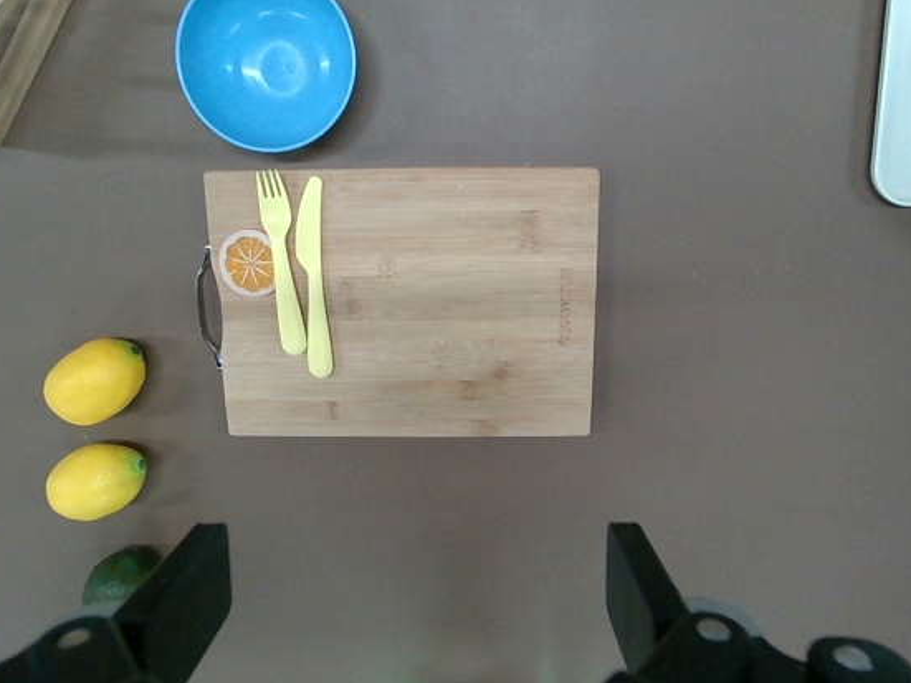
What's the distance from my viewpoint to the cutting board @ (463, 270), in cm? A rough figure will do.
around 55 centimetres
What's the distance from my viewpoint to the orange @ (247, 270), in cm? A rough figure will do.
around 55 centimetres
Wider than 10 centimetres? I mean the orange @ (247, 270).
no
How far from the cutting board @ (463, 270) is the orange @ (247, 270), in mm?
around 185 millimetres
